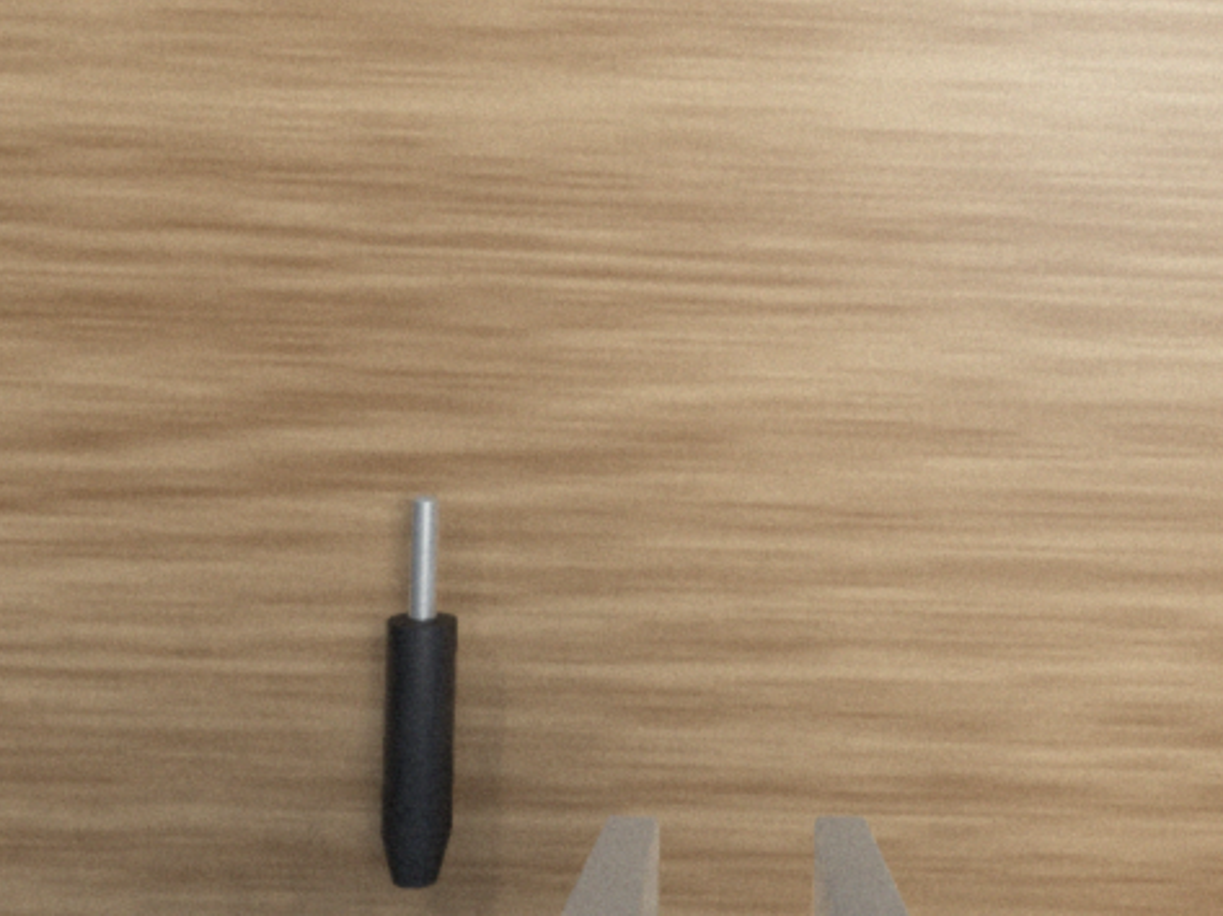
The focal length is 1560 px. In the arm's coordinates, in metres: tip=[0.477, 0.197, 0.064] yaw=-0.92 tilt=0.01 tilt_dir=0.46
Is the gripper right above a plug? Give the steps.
Plug: at (420, 715)
Spot straight below the gripper: (737, 679)
Offset right in the image: about -0.045 m
Offset up in the image: about -0.002 m
Image right, in the arm's axes = (cos(yaw), sin(yaw)) = (cos(-0.92), sin(-0.92)) = (0.606, -0.796)
Image up, in the arm's axes = (-sin(yaw), cos(yaw)) = (0.796, 0.606)
Move = offset right * image right + offset up * image up = -0.045 * (0.606, -0.796) + (-0.002) * (0.796, 0.606) = (-0.029, 0.035) m
Goal = tip + move = (0.477, 0.197) + (-0.029, 0.035) = (0.448, 0.232) m
Length of the move = sqrt((-0.029)^2 + 0.035^2) = 0.045 m
Lined up (within 0.02 m)? 0.045 >= 0.02, so no
